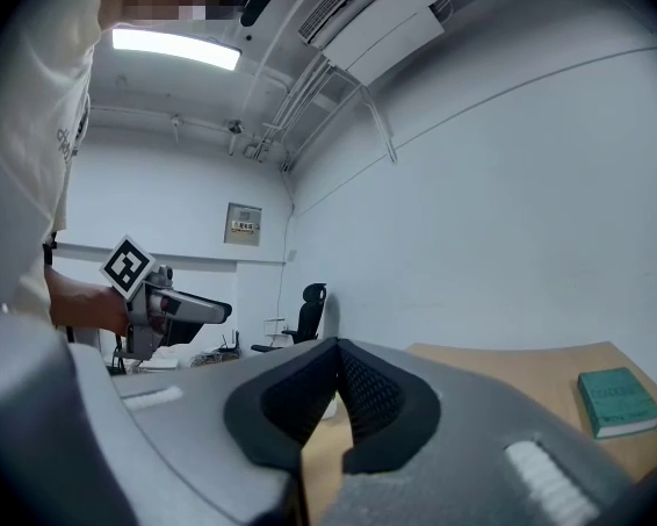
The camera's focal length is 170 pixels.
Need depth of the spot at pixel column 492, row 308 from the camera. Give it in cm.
61.9 cm

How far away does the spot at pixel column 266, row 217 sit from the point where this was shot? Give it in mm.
2233 mm

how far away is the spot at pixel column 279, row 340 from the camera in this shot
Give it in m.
2.135 m

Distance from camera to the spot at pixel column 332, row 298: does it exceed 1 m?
yes

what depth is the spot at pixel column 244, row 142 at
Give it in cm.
195.1 cm

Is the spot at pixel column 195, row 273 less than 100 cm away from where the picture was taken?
no

